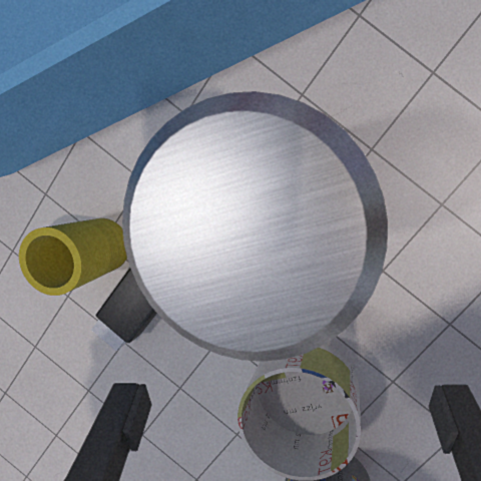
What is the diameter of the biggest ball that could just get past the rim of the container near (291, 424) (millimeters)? 55
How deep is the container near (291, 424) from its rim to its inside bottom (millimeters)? 31
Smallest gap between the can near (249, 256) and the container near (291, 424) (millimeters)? 52
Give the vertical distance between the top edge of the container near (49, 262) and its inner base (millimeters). 38
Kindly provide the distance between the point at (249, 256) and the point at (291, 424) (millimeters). 182
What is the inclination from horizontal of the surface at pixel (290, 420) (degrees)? 0
